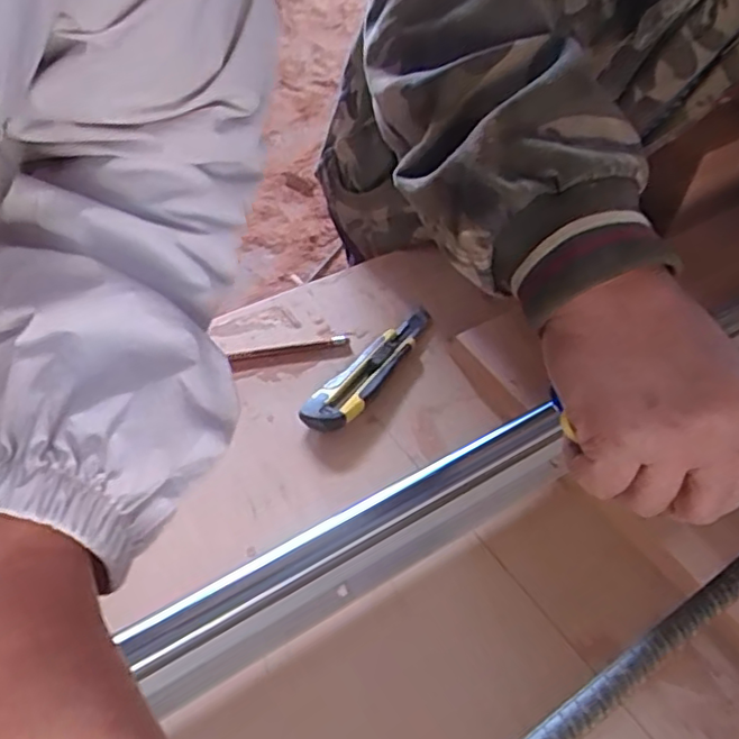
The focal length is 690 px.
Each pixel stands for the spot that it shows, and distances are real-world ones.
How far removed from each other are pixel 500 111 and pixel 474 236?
0.06 meters

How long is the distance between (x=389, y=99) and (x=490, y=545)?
1.061ft

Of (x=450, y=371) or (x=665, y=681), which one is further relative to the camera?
(x=450, y=371)

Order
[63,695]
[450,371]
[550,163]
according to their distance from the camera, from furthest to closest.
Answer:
[450,371]
[550,163]
[63,695]

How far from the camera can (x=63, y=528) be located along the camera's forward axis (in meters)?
0.22

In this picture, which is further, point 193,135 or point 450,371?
point 450,371

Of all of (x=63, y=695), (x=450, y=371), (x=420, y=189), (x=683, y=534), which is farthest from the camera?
(x=450, y=371)

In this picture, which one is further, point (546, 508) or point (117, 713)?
point (546, 508)

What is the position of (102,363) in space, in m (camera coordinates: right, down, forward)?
(-0.097, -0.002, 0.252)

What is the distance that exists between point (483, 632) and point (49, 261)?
1.221ft

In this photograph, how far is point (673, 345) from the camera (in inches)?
12.13

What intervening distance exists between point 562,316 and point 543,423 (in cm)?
14.3

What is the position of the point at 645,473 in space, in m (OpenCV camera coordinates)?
(0.127, 0.048, 0.319)

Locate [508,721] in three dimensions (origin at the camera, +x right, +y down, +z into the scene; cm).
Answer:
(8.9, 22.5, 44.3)

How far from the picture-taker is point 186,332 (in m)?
0.27

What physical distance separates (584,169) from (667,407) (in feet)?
0.38

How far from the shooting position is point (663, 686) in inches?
18.09

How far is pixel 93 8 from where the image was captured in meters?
0.23

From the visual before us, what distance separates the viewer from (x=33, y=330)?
0.24 metres

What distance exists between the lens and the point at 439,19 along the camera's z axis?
38.0 cm

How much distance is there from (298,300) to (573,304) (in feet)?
1.21

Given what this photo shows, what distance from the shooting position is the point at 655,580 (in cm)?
50.6

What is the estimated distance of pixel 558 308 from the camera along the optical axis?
1.098 ft
